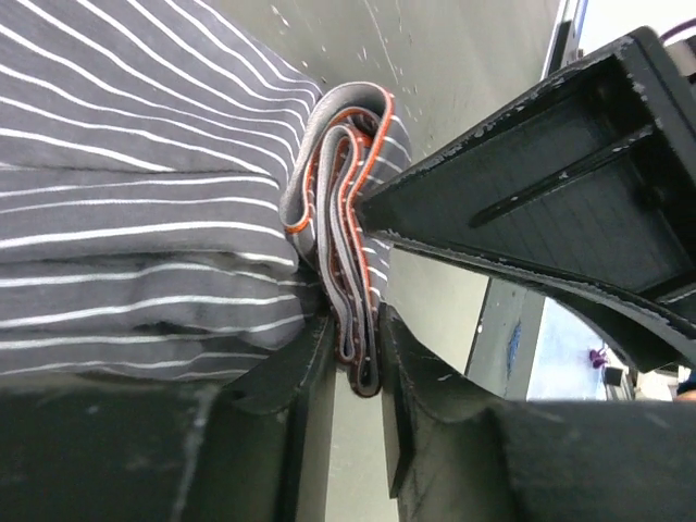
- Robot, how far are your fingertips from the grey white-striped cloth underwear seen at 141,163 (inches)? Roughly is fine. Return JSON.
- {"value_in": 3}
